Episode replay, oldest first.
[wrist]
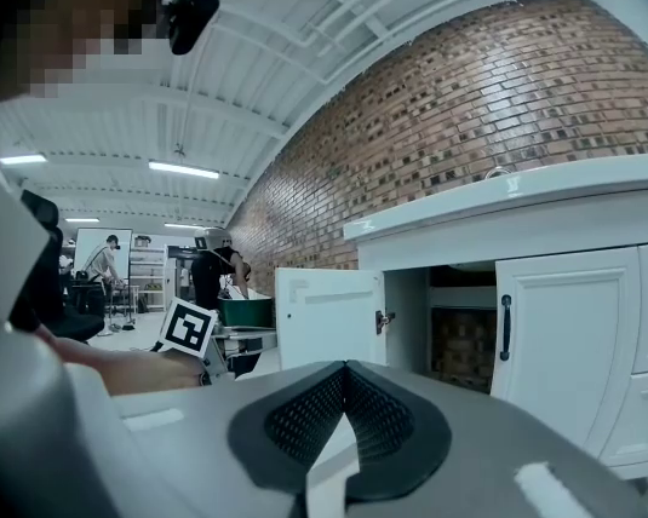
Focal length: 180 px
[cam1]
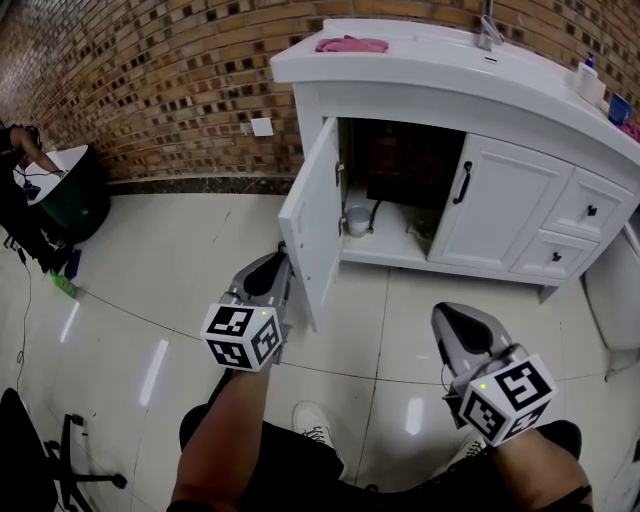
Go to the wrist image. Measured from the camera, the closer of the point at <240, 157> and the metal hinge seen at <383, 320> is the metal hinge seen at <383, 320>.
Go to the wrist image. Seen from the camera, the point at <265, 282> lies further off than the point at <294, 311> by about 207.3 cm.
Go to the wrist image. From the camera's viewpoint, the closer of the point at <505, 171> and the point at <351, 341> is the point at <351, 341>.
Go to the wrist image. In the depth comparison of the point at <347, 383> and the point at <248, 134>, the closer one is the point at <347, 383>.
